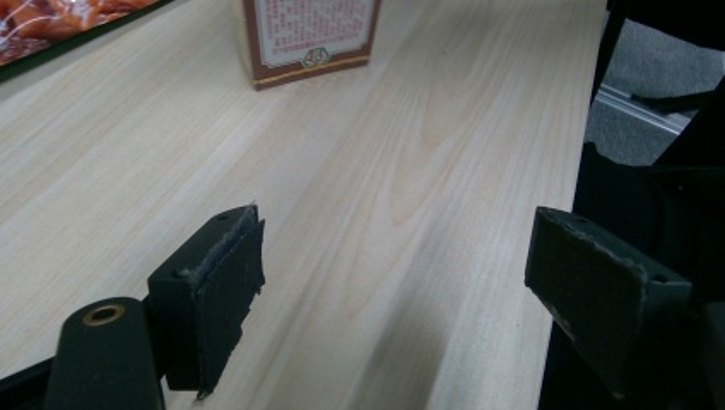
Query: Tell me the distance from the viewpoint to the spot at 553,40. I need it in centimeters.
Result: 22.3cm, roughly.
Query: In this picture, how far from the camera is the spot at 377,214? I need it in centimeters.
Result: Maybe 14.9cm.
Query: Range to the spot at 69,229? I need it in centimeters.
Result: Somewhere near 12.8cm.
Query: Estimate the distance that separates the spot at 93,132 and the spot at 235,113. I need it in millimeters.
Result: The distance is about 55mm.
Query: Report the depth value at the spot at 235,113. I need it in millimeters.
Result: About 162mm.
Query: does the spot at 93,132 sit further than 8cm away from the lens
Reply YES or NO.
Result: YES
